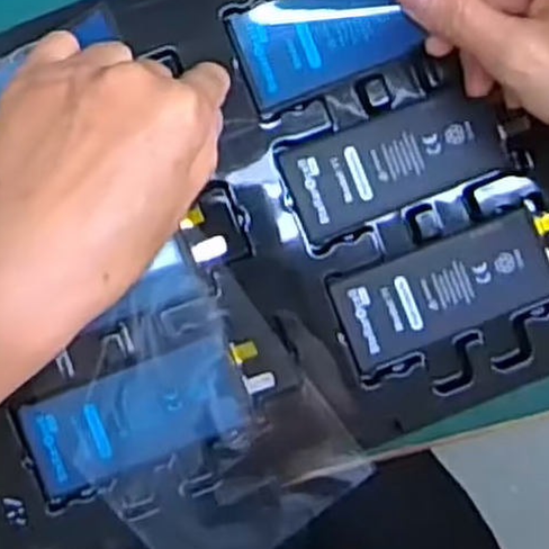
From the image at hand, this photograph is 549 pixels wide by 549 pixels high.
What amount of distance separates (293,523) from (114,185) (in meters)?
0.19

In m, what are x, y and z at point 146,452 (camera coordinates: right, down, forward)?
(-0.057, 0.078, 0.393)

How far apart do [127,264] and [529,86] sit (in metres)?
0.17

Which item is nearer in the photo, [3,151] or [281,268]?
[3,151]

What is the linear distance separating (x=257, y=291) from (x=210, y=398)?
0.05 m

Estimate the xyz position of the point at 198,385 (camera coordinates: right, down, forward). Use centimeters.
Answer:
(-3.4, 4.9, 39.3)

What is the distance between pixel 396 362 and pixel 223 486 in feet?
0.31

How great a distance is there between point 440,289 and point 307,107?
101 millimetres

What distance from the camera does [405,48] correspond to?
38.8 centimetres

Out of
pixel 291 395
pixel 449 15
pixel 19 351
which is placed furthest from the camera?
pixel 291 395

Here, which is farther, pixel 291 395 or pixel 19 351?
pixel 291 395

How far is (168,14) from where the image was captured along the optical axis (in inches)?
14.92

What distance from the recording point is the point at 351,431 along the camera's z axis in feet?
1.32

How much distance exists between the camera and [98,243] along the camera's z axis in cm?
28.3

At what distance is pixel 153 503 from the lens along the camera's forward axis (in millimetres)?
393

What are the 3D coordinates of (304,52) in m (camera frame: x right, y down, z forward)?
(0.013, -0.099, 0.391)

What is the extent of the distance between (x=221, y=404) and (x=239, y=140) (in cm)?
11.7

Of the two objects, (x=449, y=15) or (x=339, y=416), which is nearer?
(x=449, y=15)

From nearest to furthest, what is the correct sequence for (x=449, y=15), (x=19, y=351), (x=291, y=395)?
(x=19, y=351) → (x=449, y=15) → (x=291, y=395)

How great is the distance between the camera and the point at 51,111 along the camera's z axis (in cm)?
29.2

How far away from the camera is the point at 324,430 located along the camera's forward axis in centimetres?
40.2

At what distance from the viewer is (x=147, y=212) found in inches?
11.56

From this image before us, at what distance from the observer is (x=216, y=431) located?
39.4 cm
